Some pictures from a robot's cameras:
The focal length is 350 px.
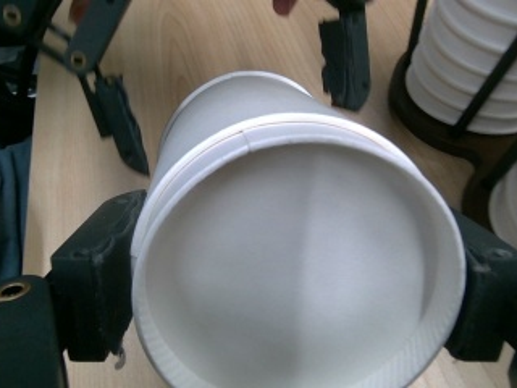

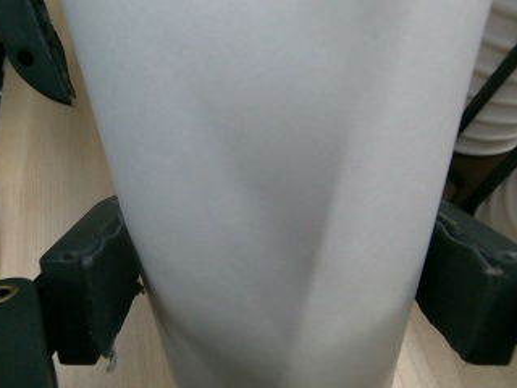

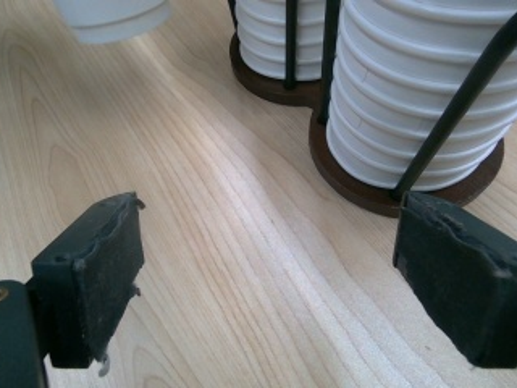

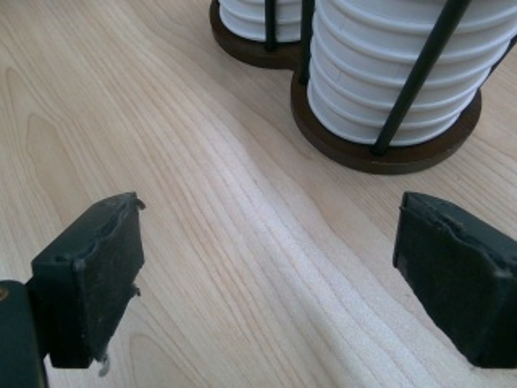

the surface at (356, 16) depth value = 136 mm
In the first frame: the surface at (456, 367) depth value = 172 mm
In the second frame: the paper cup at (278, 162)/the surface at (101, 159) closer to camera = the paper cup at (278, 162)
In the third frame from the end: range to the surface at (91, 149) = 238 mm
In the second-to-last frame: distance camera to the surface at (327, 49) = 177 mm
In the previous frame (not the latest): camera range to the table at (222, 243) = 197 mm
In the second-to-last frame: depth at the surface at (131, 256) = 87 mm
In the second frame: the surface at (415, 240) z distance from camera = 65 mm
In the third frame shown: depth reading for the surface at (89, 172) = 230 mm
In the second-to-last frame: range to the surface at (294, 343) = 168 mm
